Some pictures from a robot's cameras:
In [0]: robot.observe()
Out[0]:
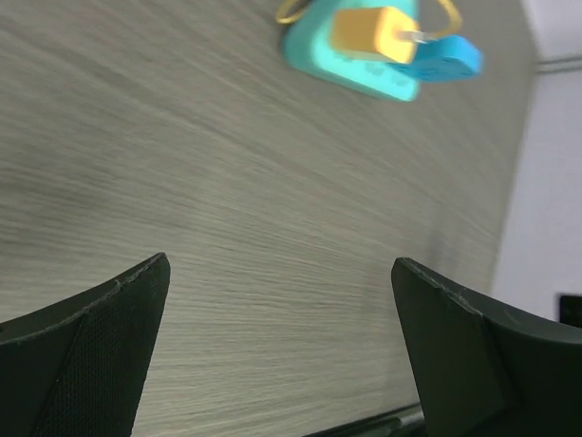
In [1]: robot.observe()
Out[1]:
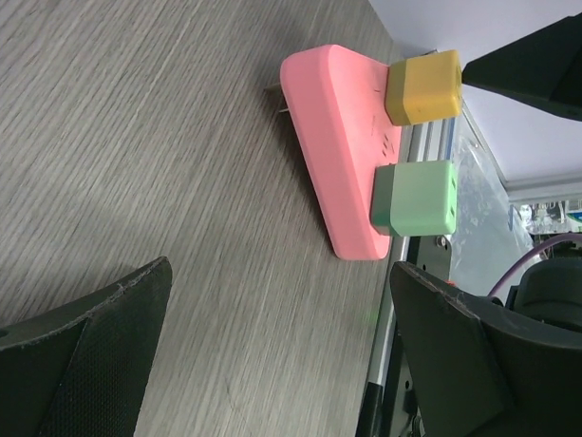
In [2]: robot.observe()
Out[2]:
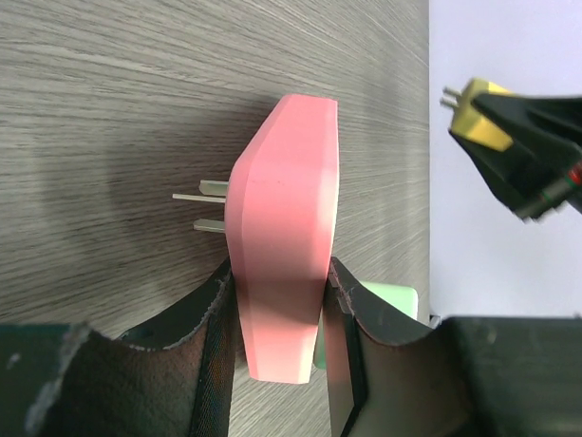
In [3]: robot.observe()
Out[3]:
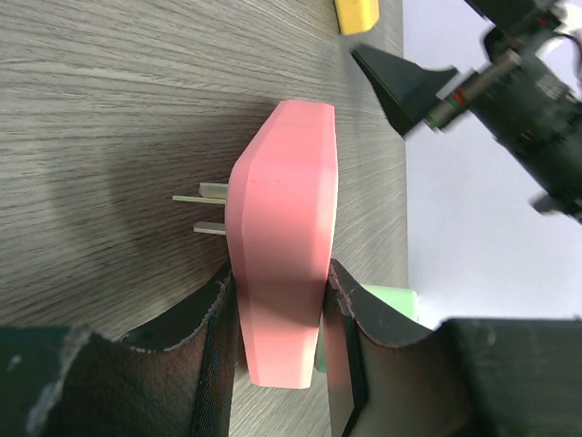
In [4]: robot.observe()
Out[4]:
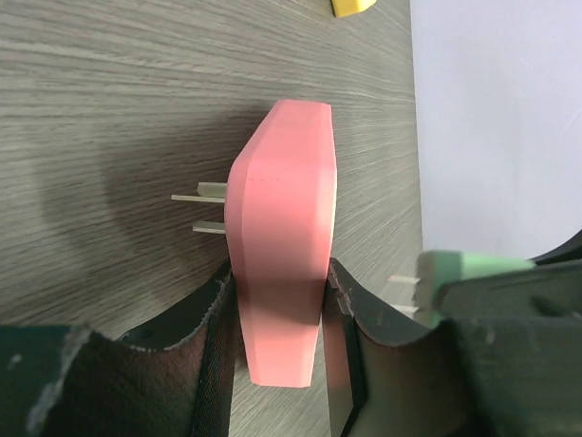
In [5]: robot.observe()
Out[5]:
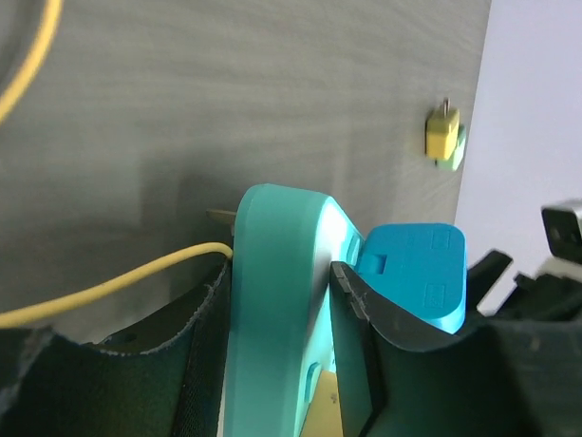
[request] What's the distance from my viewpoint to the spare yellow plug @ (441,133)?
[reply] about 393 millimetres
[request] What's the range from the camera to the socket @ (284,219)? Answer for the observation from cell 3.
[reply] about 103 millimetres
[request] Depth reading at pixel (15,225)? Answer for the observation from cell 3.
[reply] about 99 millimetres
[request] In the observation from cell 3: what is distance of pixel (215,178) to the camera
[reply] about 172 millimetres
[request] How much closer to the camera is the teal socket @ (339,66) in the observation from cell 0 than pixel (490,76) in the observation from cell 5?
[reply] 368 millimetres
